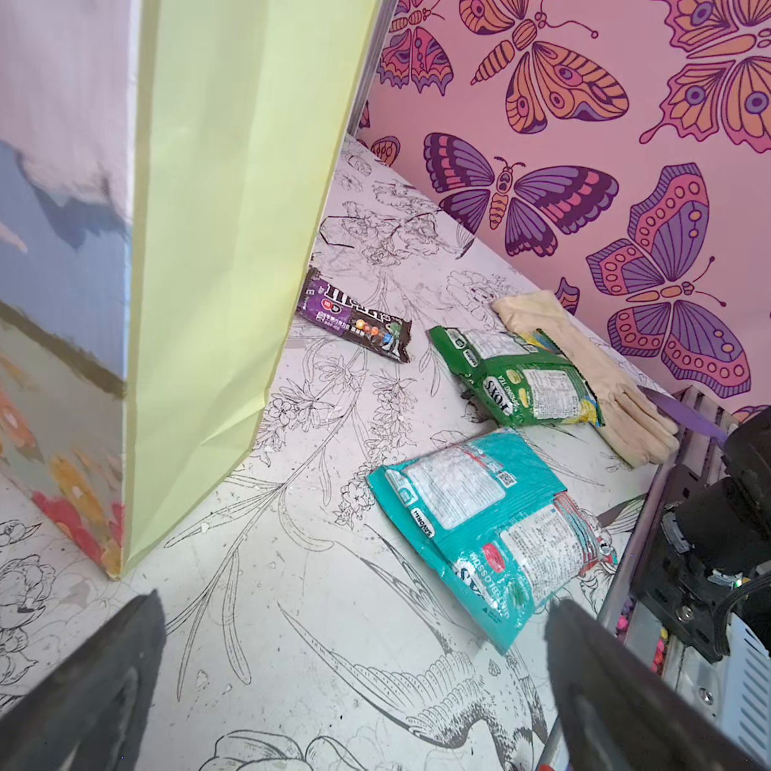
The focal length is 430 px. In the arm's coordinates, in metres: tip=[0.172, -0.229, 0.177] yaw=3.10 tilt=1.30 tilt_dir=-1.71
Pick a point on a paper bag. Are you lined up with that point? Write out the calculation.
Paper bag: at (213, 233)
Where the gripper would land, going straight down: (236, 752)
Offset right in the image ≈ -0.055 m
Offset up in the image ≈ 0.091 m
Image right, in the arm's axes = (cos(yaw), sin(yaw)) = (cos(3.10), sin(3.10)) = (-0.999, 0.042)
Image up, in the arm's axes = (-sin(yaw), cos(yaw)) = (-0.042, -0.999)
Move = offset right × image right + offset up × image up = -0.055 × (-0.999, 0.042) + 0.091 × (-0.042, -0.999) = (0.051, -0.093) m
New position = tip + move = (0.172, -0.229) + (0.051, -0.093) = (0.223, -0.322) m
Distance to move = √(0.051² + (-0.093)²) = 0.106 m
Lined up (within 0.02 m)? 0.106 ≥ 0.02, so no
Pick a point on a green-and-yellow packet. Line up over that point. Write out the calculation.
Green-and-yellow packet: at (520, 376)
Where the gripper would land, going straight down: (236, 752)
Offset right in the image ≈ 0.211 m
Offset up in the image ≈ 0.268 m
Image right, in the arm's axes = (cos(yaw), sin(yaw)) = (cos(3.10), sin(3.10)) = (-0.999, 0.042)
Image up, in the arm's axes = (-sin(yaw), cos(yaw)) = (-0.042, -0.999)
Move = offset right × image right + offset up × image up = 0.211 × (-0.999, 0.042) + 0.268 × (-0.042, -0.999) = (-0.222, -0.259) m
New position = tip + move = (0.172, -0.229) + (-0.222, -0.259) = (-0.050, -0.488) m
Distance to move = √((-0.222)² + (-0.259)²) = 0.341 m
Lined up before moving (within 0.02 m)? 0.341 ≥ 0.02, so no
